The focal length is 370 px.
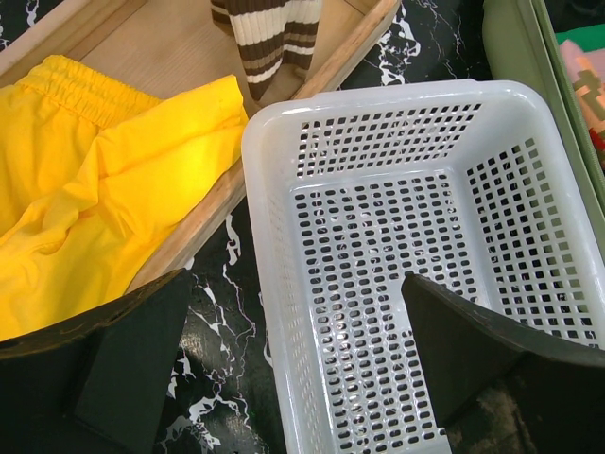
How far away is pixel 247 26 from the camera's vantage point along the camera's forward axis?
0.263 metres

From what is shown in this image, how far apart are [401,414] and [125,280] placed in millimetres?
273

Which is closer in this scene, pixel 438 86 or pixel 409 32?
pixel 438 86

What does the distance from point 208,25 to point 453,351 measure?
42.0cm

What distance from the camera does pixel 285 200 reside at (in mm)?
361

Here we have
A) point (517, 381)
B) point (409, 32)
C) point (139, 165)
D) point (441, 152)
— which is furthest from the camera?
point (409, 32)

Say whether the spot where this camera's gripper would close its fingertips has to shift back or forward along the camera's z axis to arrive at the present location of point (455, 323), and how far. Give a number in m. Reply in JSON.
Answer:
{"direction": "back", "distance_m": 0.048}

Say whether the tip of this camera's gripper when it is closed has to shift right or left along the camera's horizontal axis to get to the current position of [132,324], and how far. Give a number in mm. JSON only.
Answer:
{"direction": "left", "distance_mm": 43}

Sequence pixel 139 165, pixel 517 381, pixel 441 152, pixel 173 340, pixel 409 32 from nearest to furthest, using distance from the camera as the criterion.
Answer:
pixel 517 381 < pixel 173 340 < pixel 139 165 < pixel 441 152 < pixel 409 32

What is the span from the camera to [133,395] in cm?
9.7

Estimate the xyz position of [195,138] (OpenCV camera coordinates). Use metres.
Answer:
(-0.086, -0.073, 0.292)

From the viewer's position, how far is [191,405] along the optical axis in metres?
0.330

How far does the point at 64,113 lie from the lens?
1.024ft

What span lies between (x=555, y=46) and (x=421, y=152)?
0.456 ft

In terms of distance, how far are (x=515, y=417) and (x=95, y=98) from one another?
1.222 feet

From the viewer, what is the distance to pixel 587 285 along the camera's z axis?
0.289 meters

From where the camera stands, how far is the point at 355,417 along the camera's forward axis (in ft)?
1.111

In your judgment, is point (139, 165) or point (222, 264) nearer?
point (139, 165)

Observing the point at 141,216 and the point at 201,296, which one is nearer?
the point at 141,216

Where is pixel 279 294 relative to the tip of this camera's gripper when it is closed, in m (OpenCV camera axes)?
(-0.015, 0.025, 0.106)

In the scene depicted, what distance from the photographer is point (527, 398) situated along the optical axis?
2.74 inches

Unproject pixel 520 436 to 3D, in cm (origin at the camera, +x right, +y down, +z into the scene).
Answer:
(4.4, 4.2, 7.4)

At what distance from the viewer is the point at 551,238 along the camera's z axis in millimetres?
311

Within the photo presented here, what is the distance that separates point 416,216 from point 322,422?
219 mm

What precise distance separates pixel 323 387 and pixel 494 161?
27.3 cm

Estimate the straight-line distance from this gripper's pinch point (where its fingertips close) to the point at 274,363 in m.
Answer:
0.120

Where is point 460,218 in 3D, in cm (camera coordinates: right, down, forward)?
(16.7, -1.3, 39.0)
